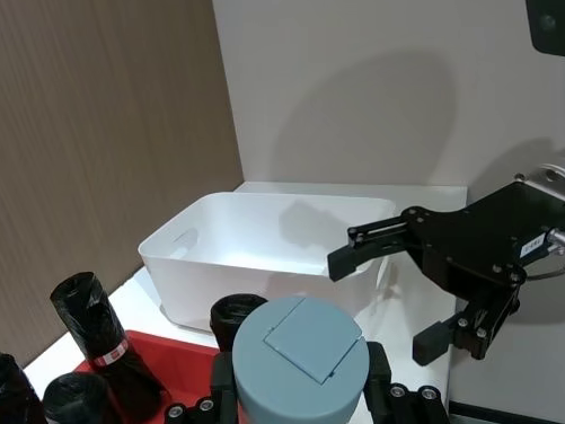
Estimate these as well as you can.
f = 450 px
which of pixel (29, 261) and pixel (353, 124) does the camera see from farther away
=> Pixel (353, 124)
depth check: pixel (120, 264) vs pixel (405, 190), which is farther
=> Pixel (405, 190)
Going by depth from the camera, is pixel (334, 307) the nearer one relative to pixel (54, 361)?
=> Yes
